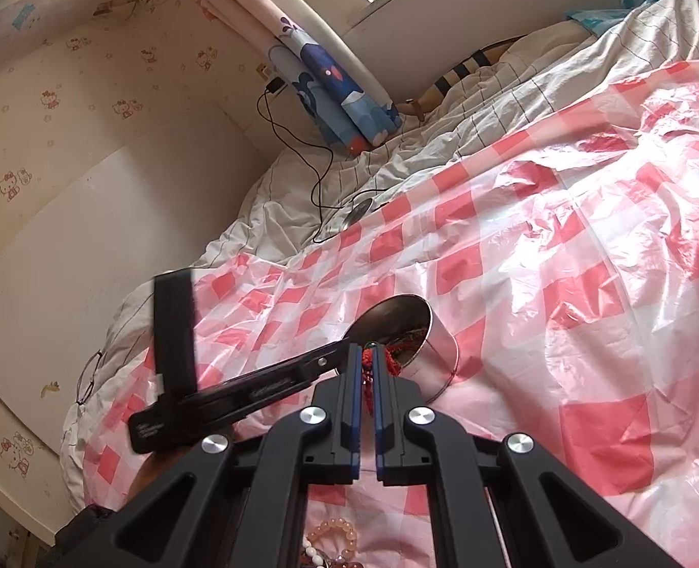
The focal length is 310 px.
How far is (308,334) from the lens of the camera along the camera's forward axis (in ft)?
1.330

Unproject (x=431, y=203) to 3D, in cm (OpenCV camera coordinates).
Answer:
(12.2, -12.1, 44.7)

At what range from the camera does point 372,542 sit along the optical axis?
161 millimetres

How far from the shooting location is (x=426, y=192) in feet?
1.556

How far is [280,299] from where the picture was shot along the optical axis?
1.934 feet

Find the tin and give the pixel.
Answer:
[417,344]

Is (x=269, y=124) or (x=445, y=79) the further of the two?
(x=269, y=124)

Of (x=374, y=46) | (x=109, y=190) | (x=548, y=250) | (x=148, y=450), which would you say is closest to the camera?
(x=148, y=450)

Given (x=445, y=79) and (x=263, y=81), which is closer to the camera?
(x=445, y=79)

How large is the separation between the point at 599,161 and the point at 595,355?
0.868ft

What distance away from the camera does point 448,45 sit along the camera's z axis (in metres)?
0.733

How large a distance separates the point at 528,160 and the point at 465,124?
11.92 inches

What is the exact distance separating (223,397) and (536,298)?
8.82 inches

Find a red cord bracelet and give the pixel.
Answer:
(366, 362)

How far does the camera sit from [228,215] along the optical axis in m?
1.044

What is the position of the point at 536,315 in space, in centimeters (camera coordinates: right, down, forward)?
(13.2, 2.3, 19.3)

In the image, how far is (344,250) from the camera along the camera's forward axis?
0.577 metres

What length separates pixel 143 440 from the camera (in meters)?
0.134

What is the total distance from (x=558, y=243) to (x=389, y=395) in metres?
0.238
